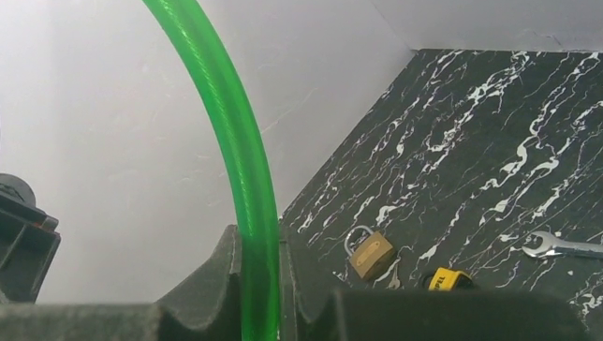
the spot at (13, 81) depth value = 27.3 in
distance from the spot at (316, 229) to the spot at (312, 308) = 28.1 in
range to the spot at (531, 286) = 17.8 in
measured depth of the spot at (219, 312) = 2.7 in
